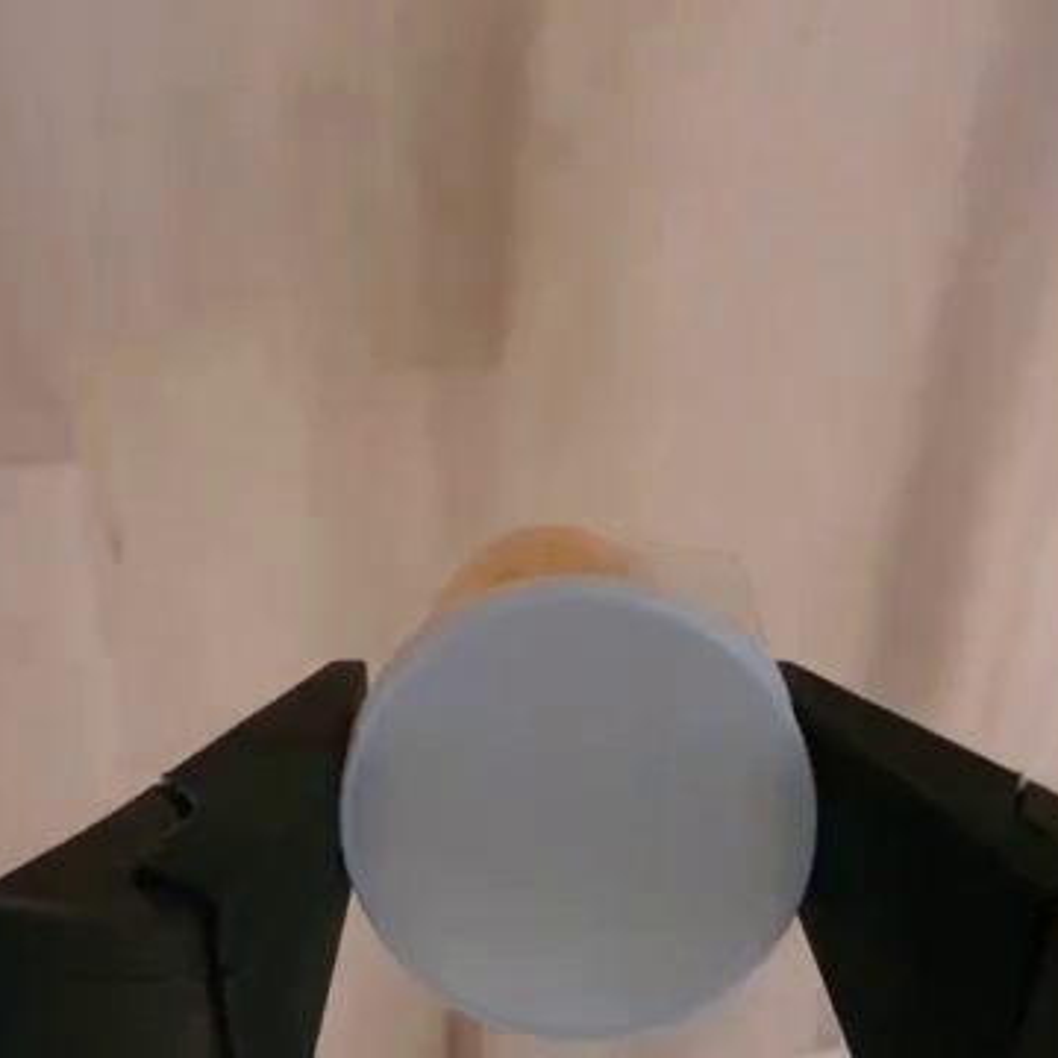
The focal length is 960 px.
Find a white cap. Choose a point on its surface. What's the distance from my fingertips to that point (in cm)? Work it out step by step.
Where the fingertips would meet: at (576, 695), depth ≈ 10.9 cm
White cap: at (577, 806), depth ≈ 8.6 cm
Forward = object depth − fingertip depth = 8.6 − 10.9 = -2.3 cm
Right of the fingertips ≈ -0.2 cm
Down from the fingertips ≈ 0.6 cm
Straight-line distance = √(forward² + right² + down²) = √((-2.3)² + (-0.2)² + 0.6²) = 2.4 cm
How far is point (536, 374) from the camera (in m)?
0.215
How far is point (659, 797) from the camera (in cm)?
8.6
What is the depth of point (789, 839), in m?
0.087
